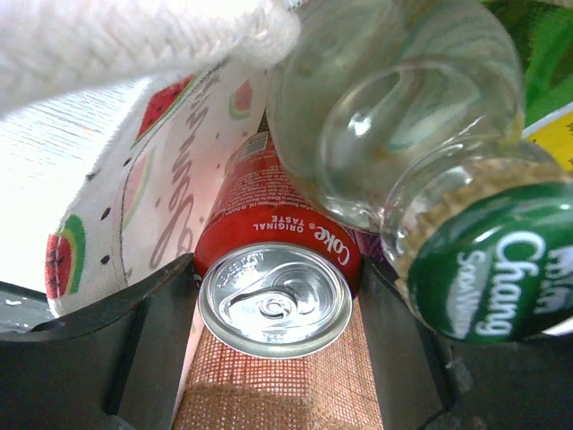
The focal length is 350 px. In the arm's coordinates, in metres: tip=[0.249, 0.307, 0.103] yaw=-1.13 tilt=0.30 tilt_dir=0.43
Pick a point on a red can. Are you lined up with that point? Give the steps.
Red can: at (257, 208)
Spot straight below the gripper: (276, 261)
Error right in the picture ~ -0.006 m
Error up in the picture ~ 0.033 m
Picture right, in the arm's axes = (cos(yaw), sin(yaw)) = (cos(-1.13), sin(-1.13)) = (0.427, -0.904)
Picture up, in the arm's axes = (-sin(yaw), cos(yaw)) = (0.904, 0.427)
Move = error right * picture right + error up * picture up = -0.006 * (0.427, -0.904) + 0.033 * (0.904, 0.427) = (0.027, 0.020) m
New position = tip + move = (0.249, 0.307) + (0.027, 0.020) = (0.276, 0.327) m
Length of the move = sqrt(0.027**2 + 0.020**2) = 0.034 m
Lined up (within 0.02 m)? 0.034 >= 0.02, so no
